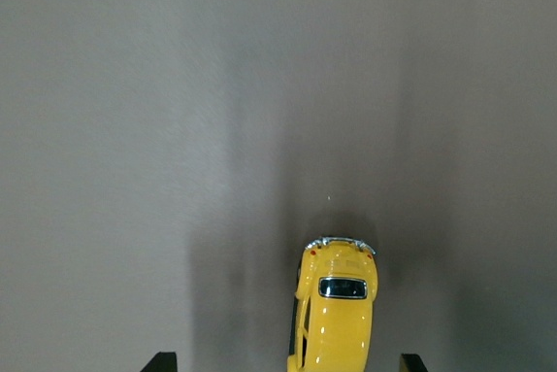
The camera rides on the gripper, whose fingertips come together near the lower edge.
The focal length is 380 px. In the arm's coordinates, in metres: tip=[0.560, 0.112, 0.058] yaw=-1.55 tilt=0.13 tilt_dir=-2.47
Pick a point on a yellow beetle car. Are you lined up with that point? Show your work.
Yellow beetle car: at (337, 273)
Going straight down, the gripper lands at: (287, 302)
Gap right in the image ≈ 0.026 m
Gap up in the image ≈ 0.027 m
Image right, in the arm's axes = (cos(yaw), sin(yaw)) = (cos(-1.55), sin(-1.55)) = (0.021, -1.000)
Image up, in the arm's axes = (-sin(yaw), cos(yaw)) = (1.000, 0.021)
Move = gap right * image right + gap up * image up = 0.026 * (0.021, -1.000) + 0.027 * (1.000, 0.021) = (0.028, -0.025) m
Target = tip + move = (0.560, 0.112) + (0.028, -0.025) = (0.588, 0.087) m
Length of the move = sqrt(0.028^2 + (-0.025)^2) = 0.038 m
Lined up (within 0.02 m)? 0.038 >= 0.02, so no
